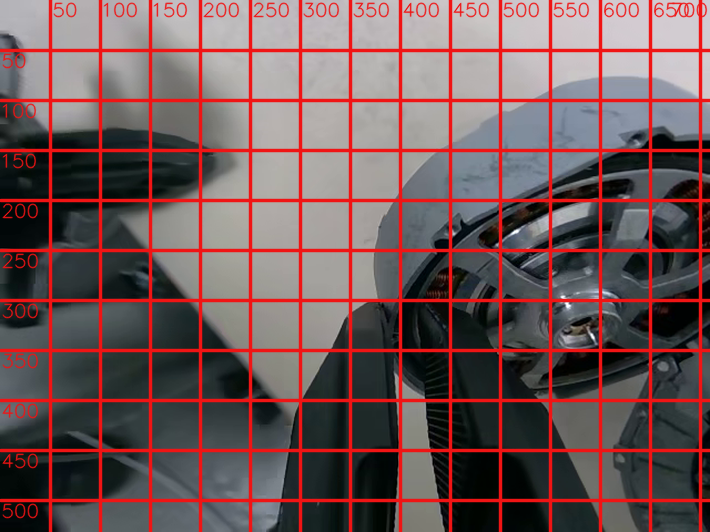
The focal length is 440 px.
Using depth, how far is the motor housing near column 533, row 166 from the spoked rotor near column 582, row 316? roughly 3.7cm
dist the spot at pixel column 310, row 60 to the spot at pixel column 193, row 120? Straight line: 6.5cm.
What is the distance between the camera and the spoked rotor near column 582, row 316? 9.1cm or so.
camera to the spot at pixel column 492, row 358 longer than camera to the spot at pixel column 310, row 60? no
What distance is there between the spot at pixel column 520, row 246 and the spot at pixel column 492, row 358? Around 2.8cm.
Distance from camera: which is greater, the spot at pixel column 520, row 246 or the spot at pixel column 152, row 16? The spot at pixel column 152, row 16, I'd say.
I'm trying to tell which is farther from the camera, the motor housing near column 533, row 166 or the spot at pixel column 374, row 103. I think the spot at pixel column 374, row 103.
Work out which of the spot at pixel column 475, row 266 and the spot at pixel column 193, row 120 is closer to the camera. That would be the spot at pixel column 475, row 266.
